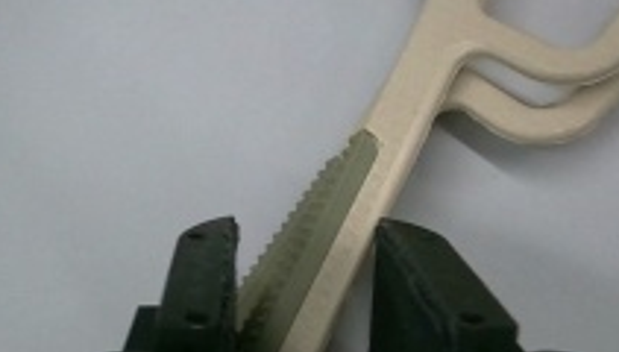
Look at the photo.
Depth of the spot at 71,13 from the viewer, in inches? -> approx. 6.5 in
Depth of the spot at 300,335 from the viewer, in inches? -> approx. 3.6 in
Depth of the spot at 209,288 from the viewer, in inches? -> approx. 3.1 in
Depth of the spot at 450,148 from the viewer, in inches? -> approx. 4.9 in
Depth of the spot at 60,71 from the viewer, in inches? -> approx. 6.2 in
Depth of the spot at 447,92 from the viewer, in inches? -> approx. 4.9 in
